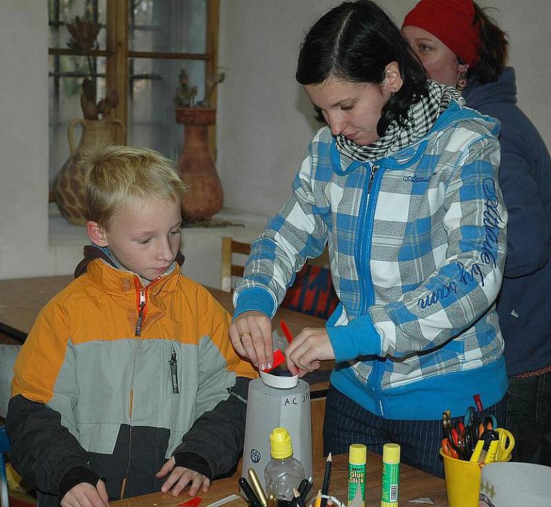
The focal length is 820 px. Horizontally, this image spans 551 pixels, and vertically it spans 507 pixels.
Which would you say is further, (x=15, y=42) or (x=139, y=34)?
(x=139, y=34)

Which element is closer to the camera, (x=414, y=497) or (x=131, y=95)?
(x=414, y=497)

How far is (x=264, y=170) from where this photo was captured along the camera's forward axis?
3678 millimetres

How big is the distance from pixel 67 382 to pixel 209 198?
2.11 meters

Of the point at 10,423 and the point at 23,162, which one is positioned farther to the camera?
the point at 23,162

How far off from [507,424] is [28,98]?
6.83ft

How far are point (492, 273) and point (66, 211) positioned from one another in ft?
8.18

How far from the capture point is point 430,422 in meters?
1.39

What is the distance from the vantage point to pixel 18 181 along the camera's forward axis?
10.1 feet

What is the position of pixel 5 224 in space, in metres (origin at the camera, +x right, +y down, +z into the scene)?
(-1.01, -0.11, 3.07)

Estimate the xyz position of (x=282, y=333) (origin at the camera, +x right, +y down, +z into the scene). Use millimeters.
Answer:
(21, 233, 2400)

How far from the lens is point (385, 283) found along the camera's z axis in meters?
1.38

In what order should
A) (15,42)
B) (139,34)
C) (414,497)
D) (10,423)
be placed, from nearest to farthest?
(414,497) < (10,423) < (15,42) < (139,34)

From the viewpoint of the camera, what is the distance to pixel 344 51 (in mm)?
1303

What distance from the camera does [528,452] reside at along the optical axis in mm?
1904

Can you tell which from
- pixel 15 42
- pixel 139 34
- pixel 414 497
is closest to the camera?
pixel 414 497

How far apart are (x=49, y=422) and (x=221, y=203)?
2.24m

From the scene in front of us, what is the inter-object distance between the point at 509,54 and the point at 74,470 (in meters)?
2.02

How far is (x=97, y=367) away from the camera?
1520mm

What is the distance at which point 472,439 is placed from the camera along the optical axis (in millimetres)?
1174

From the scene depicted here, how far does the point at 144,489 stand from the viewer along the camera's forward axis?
1533mm

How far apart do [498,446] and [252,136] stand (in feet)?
9.02

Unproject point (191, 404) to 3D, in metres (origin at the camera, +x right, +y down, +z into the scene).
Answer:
(-0.16, 0.29, 1.56)
